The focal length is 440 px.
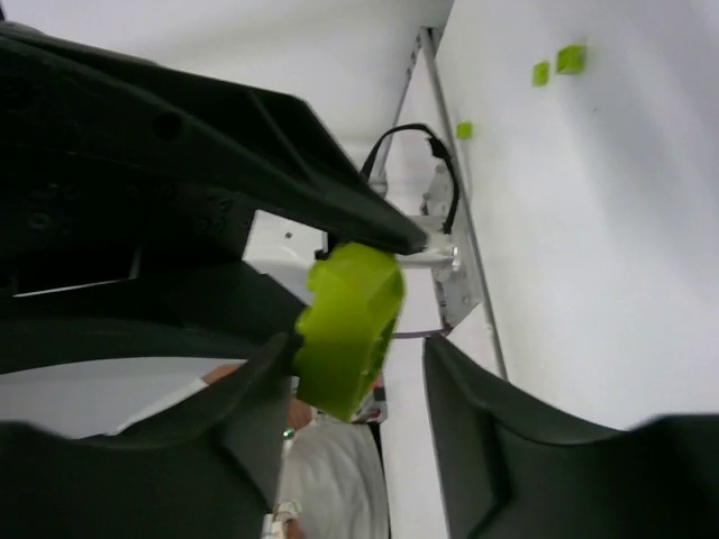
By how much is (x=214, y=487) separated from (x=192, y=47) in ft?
2.47

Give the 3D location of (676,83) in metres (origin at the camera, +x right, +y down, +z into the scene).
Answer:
(0.167, -0.103, 0.235)

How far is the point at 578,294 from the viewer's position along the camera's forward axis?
0.32 m

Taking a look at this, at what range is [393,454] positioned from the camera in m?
0.87

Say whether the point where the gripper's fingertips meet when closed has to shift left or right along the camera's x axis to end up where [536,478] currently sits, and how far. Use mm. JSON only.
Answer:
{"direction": "right", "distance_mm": 23}

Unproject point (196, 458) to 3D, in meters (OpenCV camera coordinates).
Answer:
(-0.023, 0.025, 0.059)

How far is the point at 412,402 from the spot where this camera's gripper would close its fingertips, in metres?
0.61

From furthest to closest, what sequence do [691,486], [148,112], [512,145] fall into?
[512,145], [148,112], [691,486]

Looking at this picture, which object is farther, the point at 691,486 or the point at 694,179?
the point at 694,179

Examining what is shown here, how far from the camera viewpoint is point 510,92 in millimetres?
408

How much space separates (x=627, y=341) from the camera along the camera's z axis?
27.3 cm

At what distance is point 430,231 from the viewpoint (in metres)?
0.53

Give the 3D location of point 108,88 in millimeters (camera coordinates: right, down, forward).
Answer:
(-63, -46, 106)

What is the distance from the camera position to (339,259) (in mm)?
128

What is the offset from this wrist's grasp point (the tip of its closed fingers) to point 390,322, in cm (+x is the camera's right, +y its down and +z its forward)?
(1.0, -0.7, -1.3)

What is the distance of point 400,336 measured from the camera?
797 mm

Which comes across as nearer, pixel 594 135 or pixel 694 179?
pixel 694 179

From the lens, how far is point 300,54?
0.69 meters

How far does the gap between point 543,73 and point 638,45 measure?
9.7 cm

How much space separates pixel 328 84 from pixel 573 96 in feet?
1.72

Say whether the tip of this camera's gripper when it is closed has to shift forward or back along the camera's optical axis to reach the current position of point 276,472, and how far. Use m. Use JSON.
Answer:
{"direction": "back", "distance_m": 0.036}

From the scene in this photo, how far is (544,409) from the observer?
8.3cm

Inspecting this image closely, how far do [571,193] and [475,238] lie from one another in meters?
0.17

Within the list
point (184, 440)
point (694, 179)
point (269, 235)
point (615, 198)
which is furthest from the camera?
point (269, 235)

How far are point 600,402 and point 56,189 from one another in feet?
1.05

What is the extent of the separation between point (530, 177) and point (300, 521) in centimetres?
90.1

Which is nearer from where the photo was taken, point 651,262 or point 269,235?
point 651,262
